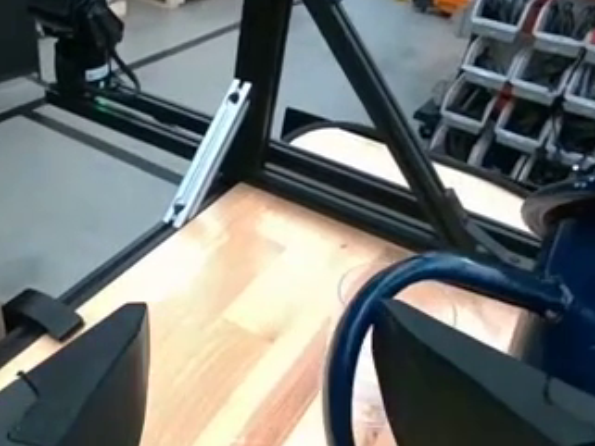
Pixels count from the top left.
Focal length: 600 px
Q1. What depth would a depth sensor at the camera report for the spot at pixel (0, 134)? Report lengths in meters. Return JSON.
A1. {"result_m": 2.25}

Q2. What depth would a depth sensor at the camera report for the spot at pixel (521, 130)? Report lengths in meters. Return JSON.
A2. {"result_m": 2.04}

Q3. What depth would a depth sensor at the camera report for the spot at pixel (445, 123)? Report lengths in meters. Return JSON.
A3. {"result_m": 2.11}

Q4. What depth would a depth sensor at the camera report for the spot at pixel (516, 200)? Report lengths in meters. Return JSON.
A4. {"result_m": 0.65}

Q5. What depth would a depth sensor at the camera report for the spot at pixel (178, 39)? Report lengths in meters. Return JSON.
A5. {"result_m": 3.36}

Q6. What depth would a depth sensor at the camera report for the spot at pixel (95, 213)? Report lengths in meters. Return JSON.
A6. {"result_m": 1.90}

